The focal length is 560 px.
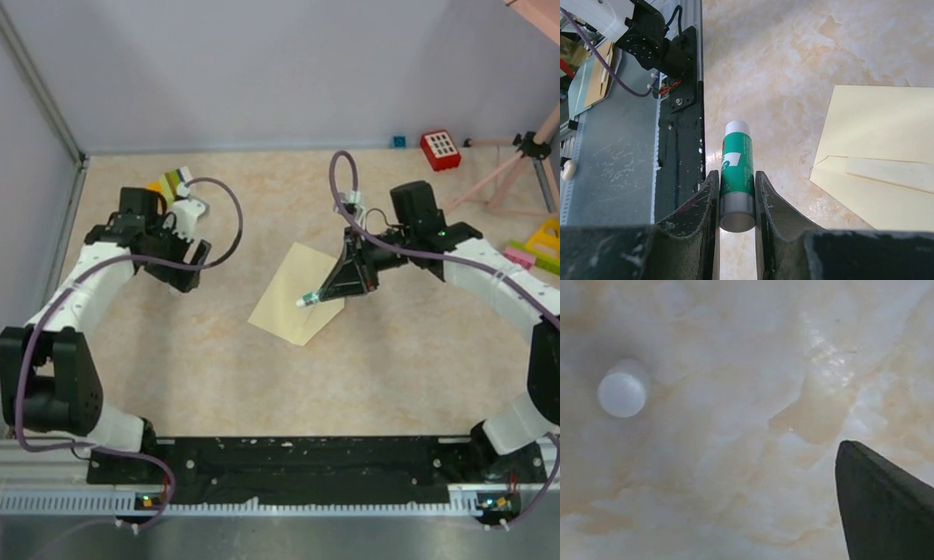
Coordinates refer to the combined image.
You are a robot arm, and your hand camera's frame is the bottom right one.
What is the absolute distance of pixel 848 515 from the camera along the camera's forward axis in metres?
0.136

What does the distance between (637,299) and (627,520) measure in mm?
106

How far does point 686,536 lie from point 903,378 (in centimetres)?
12.4

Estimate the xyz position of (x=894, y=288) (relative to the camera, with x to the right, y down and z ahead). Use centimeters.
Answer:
(6.0, -5.4, 23.0)

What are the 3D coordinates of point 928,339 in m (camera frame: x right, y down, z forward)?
(0.075, -0.034, 0.239)

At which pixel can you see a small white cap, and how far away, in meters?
[622, 388], 0.225 meters

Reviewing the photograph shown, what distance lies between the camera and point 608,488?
0.258 meters

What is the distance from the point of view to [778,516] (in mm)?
267

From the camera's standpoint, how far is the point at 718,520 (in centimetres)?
26.7

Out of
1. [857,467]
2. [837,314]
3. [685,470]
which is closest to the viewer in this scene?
[857,467]

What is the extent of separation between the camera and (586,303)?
0.226 meters

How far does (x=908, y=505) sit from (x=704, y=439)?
157mm

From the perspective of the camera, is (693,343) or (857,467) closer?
(857,467)

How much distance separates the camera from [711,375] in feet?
0.787

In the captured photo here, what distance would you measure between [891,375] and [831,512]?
2.75 inches

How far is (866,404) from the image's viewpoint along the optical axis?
0.248 m

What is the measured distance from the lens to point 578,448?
9.84 inches

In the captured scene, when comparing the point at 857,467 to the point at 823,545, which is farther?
the point at 823,545
